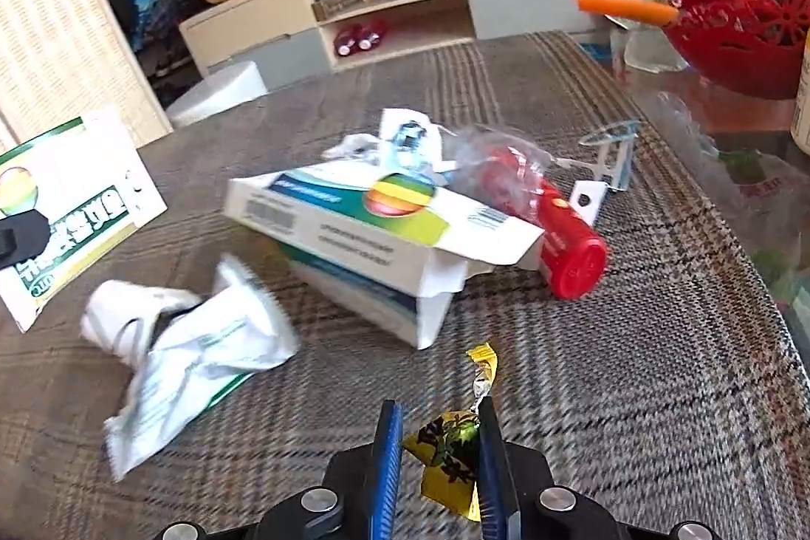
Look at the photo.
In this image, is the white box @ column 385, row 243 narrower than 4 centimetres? no
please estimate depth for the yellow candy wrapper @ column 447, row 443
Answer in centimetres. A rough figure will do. roughly 10 centimetres
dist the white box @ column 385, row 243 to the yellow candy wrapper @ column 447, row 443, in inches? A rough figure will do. roughly 4 inches
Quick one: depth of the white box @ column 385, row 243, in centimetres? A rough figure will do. roughly 19 centimetres
